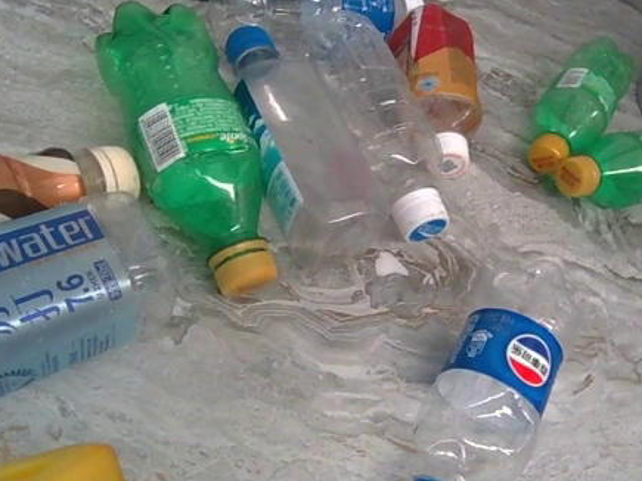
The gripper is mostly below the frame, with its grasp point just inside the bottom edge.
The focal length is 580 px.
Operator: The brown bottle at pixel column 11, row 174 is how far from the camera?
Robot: 24.6 cm
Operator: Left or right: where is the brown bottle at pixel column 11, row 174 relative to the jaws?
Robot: left
